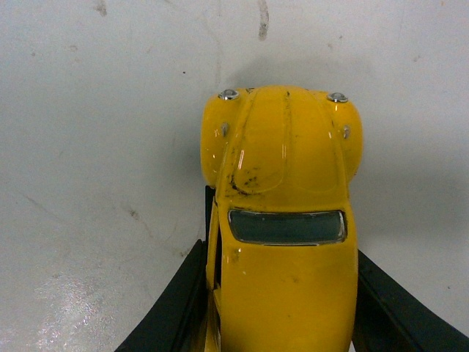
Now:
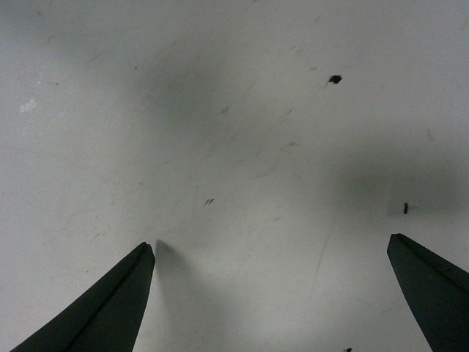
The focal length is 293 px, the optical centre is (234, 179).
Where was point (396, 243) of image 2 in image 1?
on the gripper
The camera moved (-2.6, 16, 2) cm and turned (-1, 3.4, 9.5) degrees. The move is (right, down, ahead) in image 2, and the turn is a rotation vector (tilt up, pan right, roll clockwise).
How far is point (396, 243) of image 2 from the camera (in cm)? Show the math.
Match in image 1: it moves with the camera, so can't triangulate
Depth ≈ 9.5 cm
